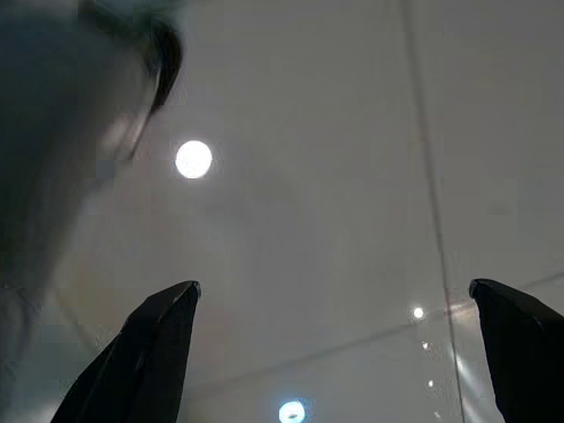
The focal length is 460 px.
- What's the camera depth reading for the surface at (214, 4), in cm? Just the number.
= 54.5
- Between the surface at (433, 228) and the surface at (529, 350), what's closest to the camera?
= surface at (529, 350)
- Find how much deeper the surface at (284, 357) is than the surface at (497, 296) in this image. Use cm. Just the number.
= 61.9
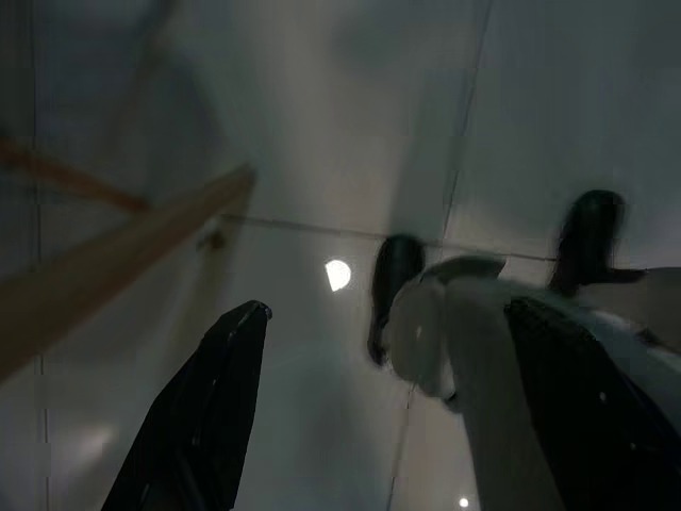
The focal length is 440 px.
- What's the camera depth reading for the surface at (209, 242), in cm? Just the number.
= 58.2
- Between the surface at (443, 197) and the surface at (230, 346), what's closest to the camera?
= surface at (230, 346)
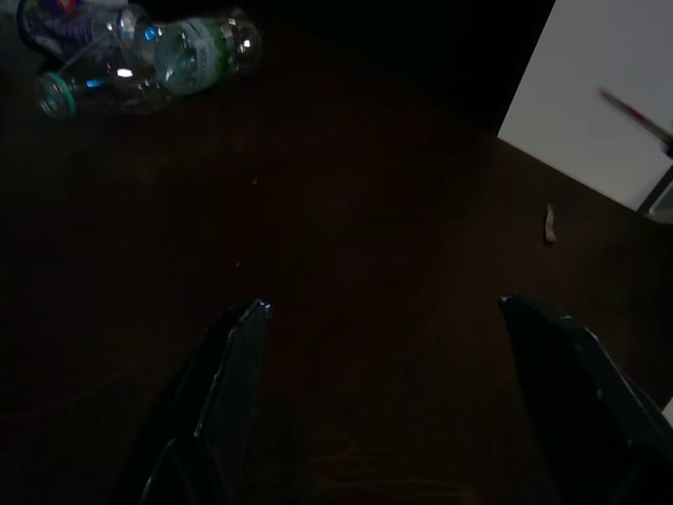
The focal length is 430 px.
- What's the camera depth reading for the surface at (187, 379), in cm? Just the number.
= 7.4
- Between the surface at (128, 388) and the surface at (90, 167), what's closest to the camera?
= surface at (128, 388)
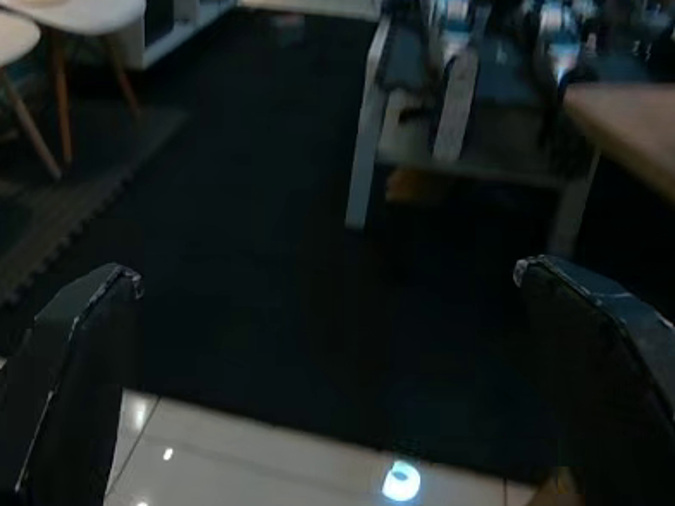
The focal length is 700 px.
- What's the camera depth reading for the surface at (45, 365), in cm? Just the number.
= 7.9
- Between the surface at (563, 281) and the surface at (97, 494), what's closest to the camera?
= surface at (97, 494)
